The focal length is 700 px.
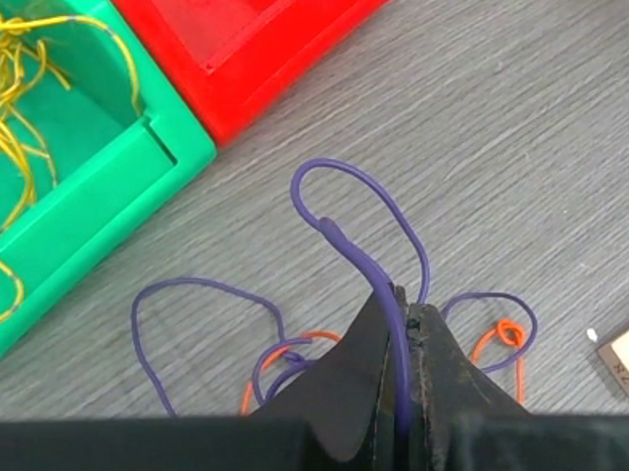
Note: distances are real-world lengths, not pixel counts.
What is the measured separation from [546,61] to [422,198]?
97 mm

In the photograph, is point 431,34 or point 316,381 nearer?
point 316,381

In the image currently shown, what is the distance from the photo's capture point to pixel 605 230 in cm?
29.0

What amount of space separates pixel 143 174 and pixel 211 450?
0.229 m

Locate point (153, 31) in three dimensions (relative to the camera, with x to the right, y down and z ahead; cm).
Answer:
(-5.3, -6.8, 24.2)

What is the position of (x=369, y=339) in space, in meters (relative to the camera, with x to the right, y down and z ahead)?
(0.009, 0.017, 0.114)

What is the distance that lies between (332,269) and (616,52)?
17.9 cm

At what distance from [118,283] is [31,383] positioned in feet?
0.150

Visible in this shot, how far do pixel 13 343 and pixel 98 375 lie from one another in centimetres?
3.4

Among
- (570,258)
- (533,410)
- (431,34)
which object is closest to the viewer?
(533,410)

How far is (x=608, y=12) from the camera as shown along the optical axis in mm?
331

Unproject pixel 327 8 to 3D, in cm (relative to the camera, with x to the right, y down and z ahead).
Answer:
(0.6, -9.2, 28.2)

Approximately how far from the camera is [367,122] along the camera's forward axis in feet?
1.007

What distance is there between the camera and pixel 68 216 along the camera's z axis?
244mm

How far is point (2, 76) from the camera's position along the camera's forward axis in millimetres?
285

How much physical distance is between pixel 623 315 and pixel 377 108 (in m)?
0.139

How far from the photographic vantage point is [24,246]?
238mm

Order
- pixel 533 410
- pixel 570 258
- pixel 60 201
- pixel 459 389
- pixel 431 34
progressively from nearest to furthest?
pixel 459 389, pixel 60 201, pixel 533 410, pixel 570 258, pixel 431 34

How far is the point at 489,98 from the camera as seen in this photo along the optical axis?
1.024 ft

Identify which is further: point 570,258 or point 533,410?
point 570,258

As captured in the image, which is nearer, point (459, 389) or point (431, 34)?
point (459, 389)

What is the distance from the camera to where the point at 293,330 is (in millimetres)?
274

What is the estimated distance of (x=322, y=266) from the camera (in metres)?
0.283
